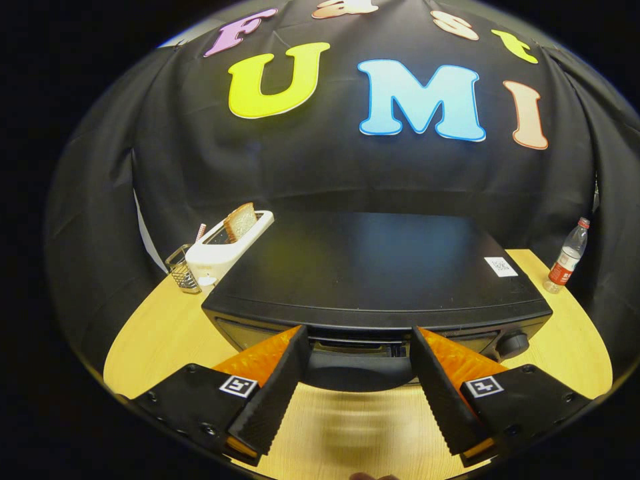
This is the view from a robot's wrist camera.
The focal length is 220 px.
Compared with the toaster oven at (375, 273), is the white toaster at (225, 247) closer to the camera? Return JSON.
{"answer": false}
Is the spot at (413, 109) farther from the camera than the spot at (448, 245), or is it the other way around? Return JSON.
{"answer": "spot at (413, 109)"}
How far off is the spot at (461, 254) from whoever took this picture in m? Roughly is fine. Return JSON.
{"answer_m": 0.19}
